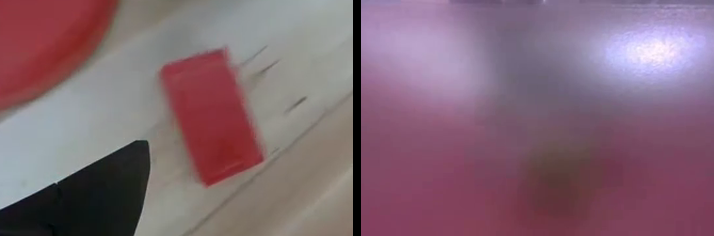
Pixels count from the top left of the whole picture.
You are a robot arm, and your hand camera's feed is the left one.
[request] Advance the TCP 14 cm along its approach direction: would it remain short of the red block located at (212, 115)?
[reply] no
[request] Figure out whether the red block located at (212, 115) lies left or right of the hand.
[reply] left
